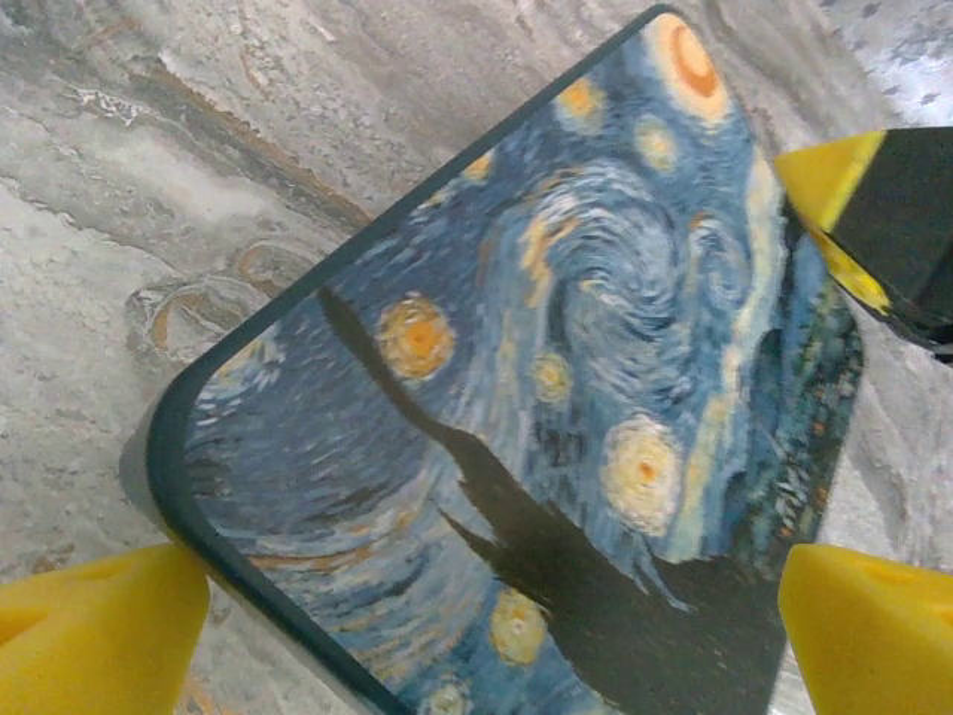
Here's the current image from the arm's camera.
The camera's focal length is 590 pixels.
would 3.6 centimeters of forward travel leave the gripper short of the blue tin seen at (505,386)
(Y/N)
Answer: N
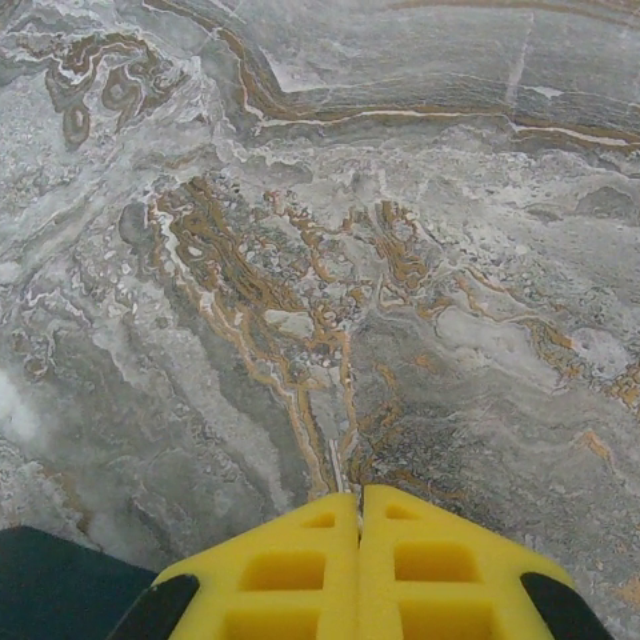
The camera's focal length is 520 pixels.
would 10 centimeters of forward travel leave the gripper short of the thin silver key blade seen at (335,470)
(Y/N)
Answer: N
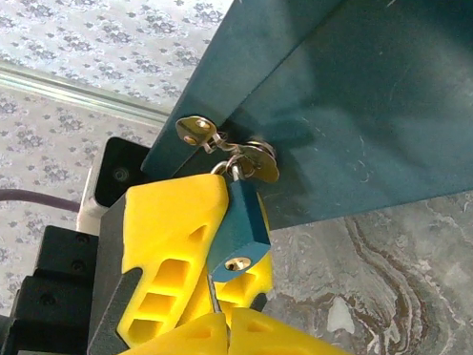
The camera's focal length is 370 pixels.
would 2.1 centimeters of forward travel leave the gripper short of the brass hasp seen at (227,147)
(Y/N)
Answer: Y
